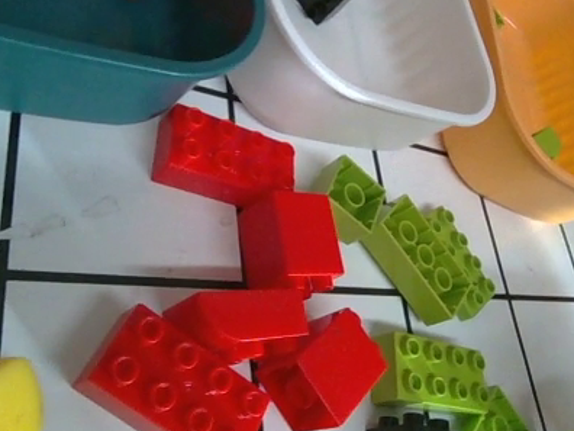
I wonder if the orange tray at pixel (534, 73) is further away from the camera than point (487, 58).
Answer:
Yep
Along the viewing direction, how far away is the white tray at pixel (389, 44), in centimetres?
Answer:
About 38.8 cm
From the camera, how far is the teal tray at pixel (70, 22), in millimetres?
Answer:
About 252 mm
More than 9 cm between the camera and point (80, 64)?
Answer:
Yep
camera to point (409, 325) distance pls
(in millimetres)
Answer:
About 311 mm
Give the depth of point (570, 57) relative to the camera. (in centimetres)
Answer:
About 48.6 cm
